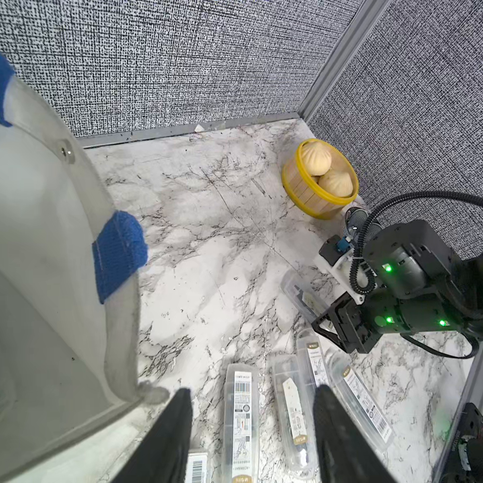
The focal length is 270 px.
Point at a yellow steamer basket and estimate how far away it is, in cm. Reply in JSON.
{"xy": [319, 203], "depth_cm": 55.3}
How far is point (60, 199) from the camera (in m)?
0.20
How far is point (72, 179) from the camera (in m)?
0.18
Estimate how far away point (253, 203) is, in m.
0.52
